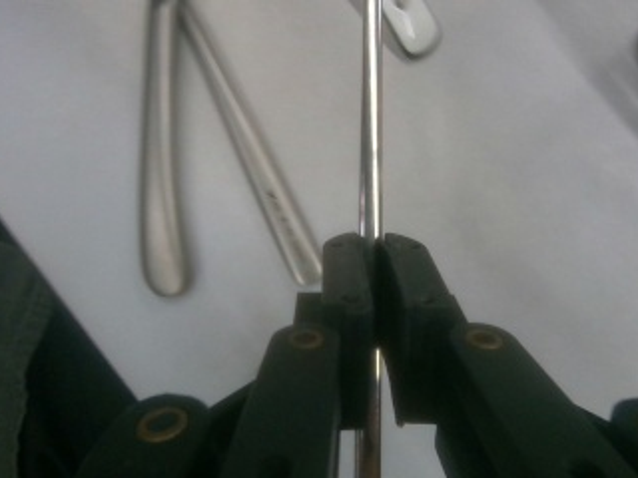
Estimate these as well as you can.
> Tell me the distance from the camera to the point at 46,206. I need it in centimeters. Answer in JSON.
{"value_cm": 16.7}
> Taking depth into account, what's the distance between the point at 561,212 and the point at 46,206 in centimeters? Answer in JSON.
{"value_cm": 19.9}
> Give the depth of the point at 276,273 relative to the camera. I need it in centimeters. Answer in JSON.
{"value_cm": 16.6}
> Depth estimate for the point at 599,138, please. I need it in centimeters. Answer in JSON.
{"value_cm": 16.8}
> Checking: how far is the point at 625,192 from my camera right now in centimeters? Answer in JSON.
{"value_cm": 16.7}
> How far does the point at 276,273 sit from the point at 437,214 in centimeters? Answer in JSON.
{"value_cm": 6.6}
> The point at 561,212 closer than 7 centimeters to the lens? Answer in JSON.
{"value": false}
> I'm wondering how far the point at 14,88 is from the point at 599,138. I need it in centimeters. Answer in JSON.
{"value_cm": 23.0}
